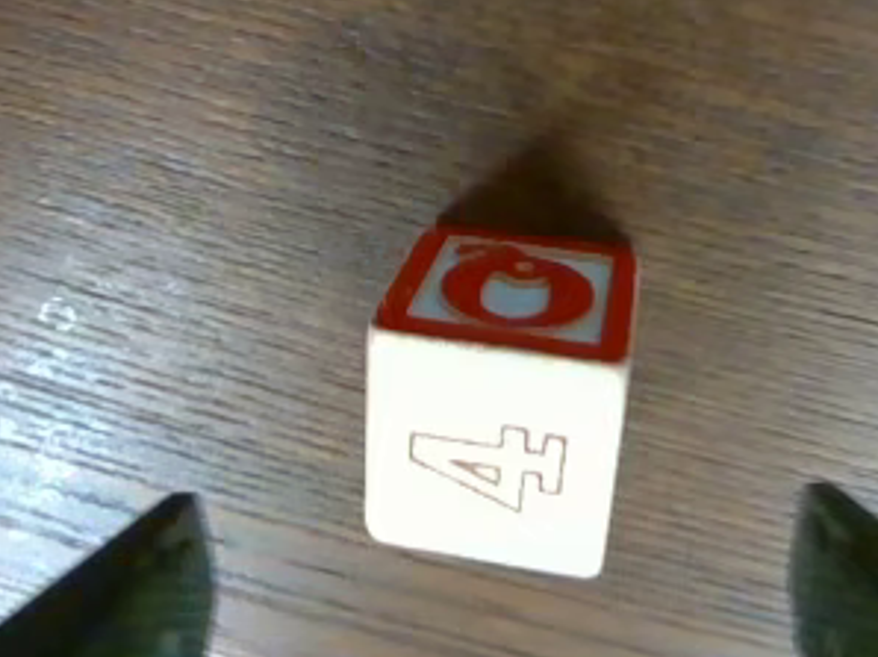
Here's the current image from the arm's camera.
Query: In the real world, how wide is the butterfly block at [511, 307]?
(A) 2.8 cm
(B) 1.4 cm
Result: A
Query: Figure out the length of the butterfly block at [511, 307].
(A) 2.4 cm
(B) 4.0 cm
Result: B
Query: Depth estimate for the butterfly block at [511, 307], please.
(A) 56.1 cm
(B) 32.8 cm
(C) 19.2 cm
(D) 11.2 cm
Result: D
